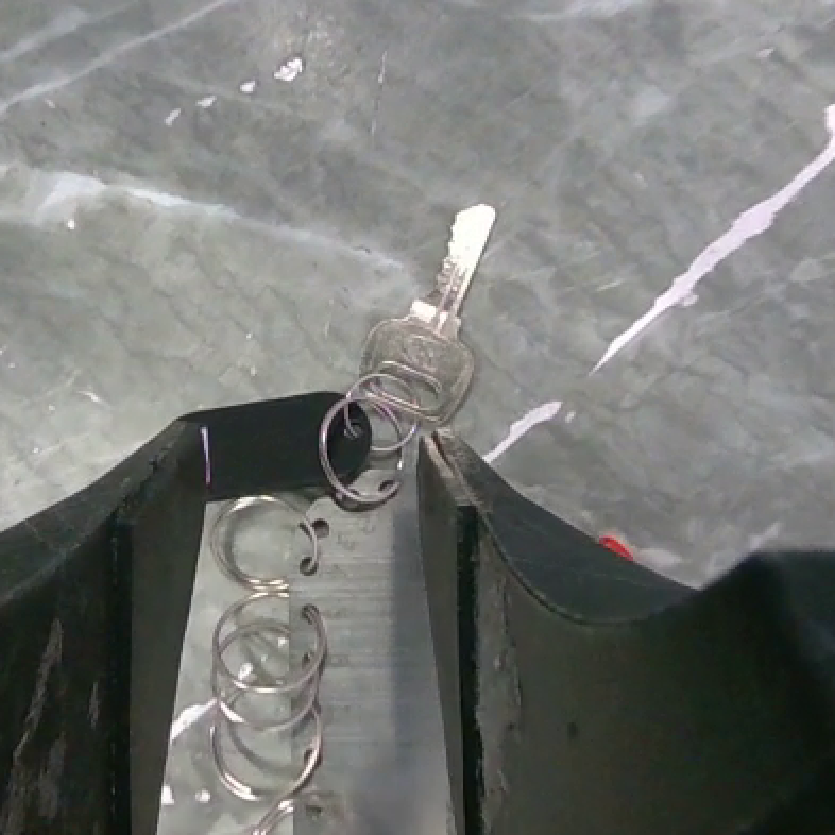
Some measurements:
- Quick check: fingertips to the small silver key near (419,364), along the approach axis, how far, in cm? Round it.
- 4 centimetres.
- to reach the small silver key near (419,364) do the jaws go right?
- Yes.
